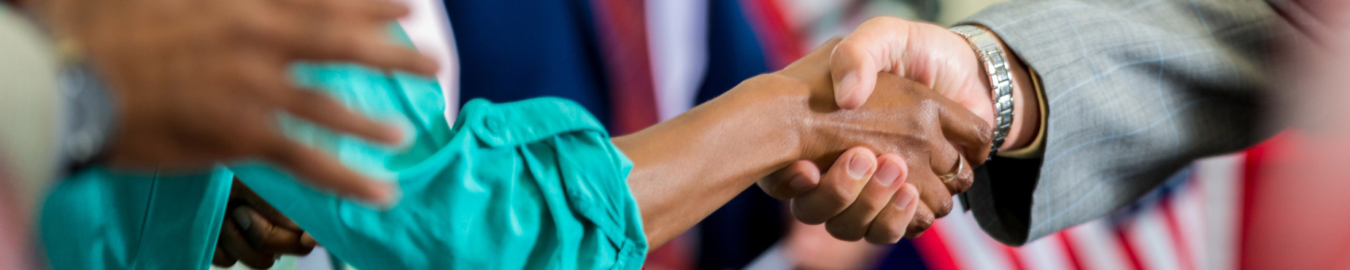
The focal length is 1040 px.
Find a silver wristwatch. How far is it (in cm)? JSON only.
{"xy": [995, 79], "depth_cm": 54.8}
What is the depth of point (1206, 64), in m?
0.570
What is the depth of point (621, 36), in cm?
78.5
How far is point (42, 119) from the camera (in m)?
0.276
